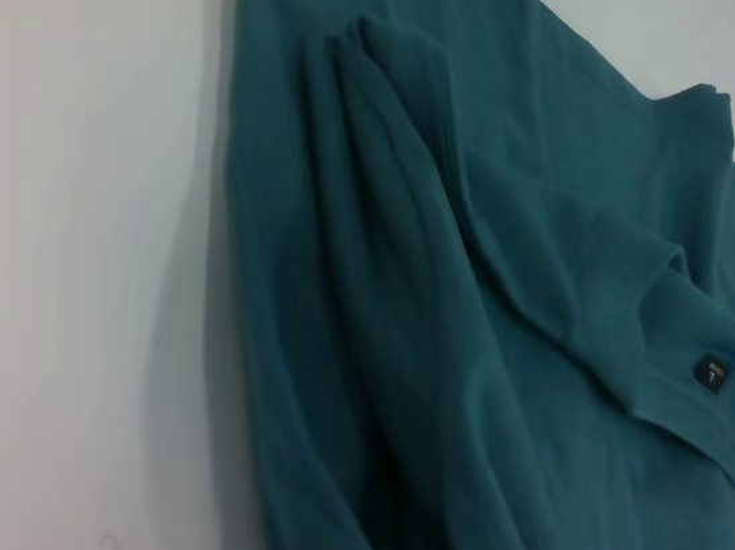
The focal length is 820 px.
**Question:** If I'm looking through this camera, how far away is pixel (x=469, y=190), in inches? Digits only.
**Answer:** 11.4

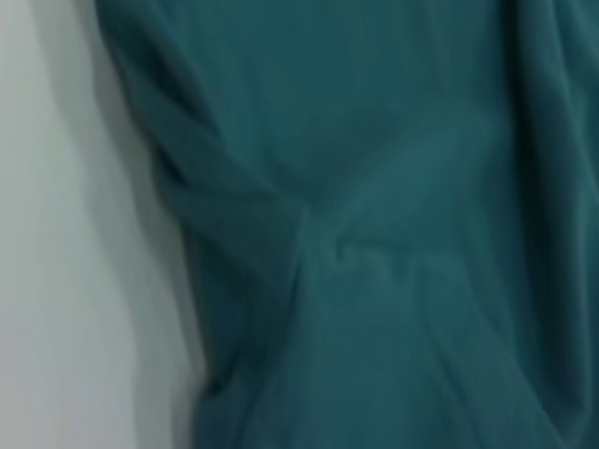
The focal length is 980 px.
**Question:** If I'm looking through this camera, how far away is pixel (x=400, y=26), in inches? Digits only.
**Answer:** 14.2

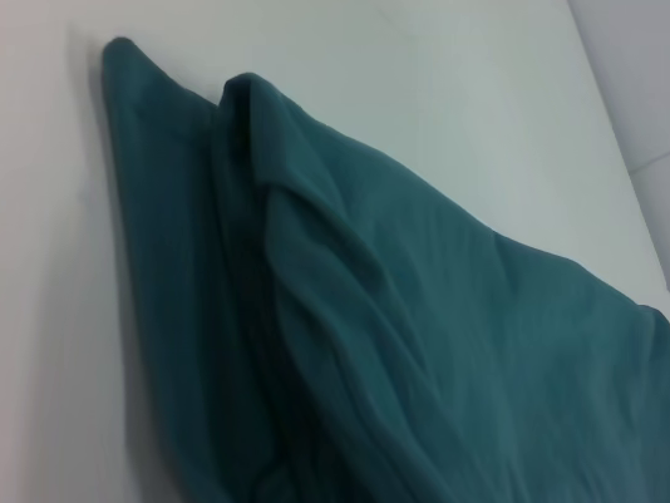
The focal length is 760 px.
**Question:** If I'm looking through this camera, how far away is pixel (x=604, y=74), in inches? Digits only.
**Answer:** 42.5

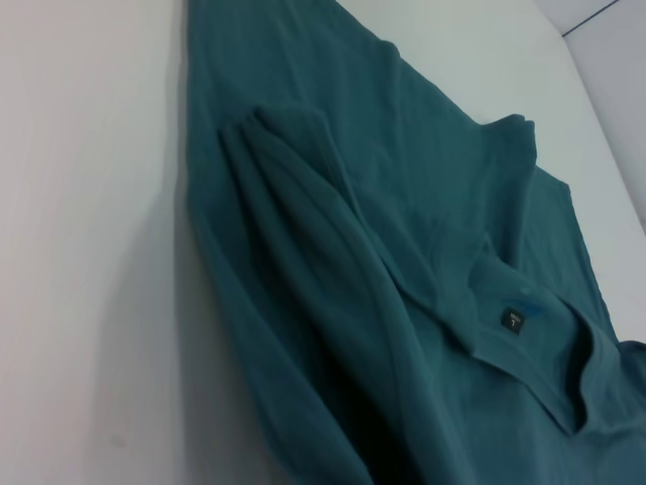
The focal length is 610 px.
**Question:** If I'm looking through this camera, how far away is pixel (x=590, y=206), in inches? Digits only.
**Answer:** 28.9

